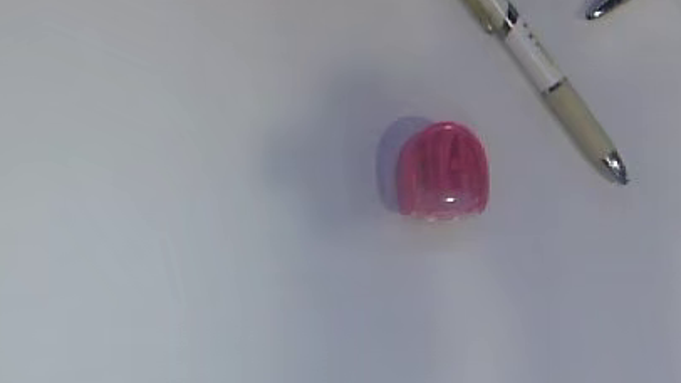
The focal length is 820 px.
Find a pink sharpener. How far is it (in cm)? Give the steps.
Location: (443, 180)
Edges: (442, 123), (442, 219)
Apparent size = 219 − 123 = 96 px
True size ≈ 4.1 cm
Depth = focal length × true size / apparent size = 820 × 4.1 / 96 = 35.0 cm
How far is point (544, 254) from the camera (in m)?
0.37
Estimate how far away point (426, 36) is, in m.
0.37
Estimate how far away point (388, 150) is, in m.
0.36
